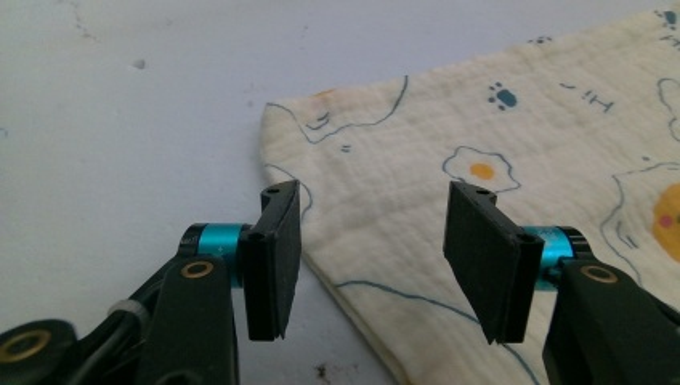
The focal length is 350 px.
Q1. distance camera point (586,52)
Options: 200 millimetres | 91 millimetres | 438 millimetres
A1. 200 millimetres

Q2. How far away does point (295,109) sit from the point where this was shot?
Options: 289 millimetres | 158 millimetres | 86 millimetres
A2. 158 millimetres

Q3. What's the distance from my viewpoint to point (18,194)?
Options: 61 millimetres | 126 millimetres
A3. 126 millimetres

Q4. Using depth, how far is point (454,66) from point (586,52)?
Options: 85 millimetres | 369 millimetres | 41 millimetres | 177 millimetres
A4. 85 millimetres

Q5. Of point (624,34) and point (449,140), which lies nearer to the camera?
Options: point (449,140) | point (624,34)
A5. point (449,140)

